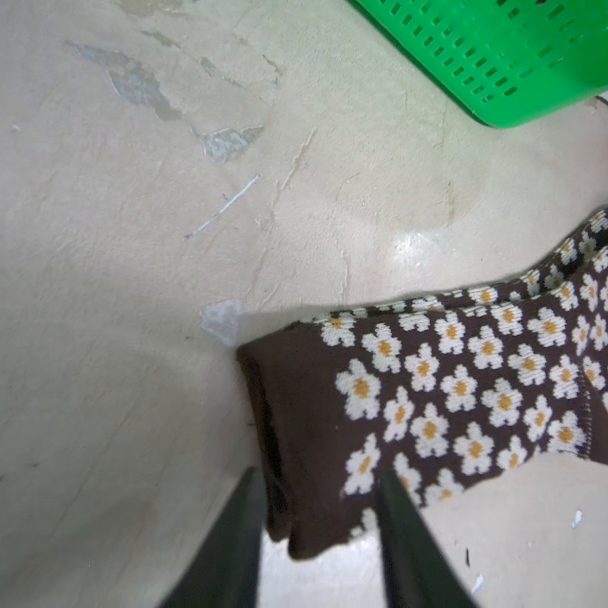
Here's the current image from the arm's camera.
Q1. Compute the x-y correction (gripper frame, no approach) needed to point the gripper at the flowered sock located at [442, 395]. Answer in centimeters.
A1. 5.2 centimeters right and 2.3 centimeters down

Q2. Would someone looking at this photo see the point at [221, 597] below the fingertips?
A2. yes

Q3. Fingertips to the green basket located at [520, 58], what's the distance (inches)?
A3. approximately 7.4 inches

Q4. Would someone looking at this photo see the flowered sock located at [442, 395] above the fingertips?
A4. yes

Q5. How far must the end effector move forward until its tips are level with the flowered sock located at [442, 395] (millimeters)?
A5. approximately 60 millimeters

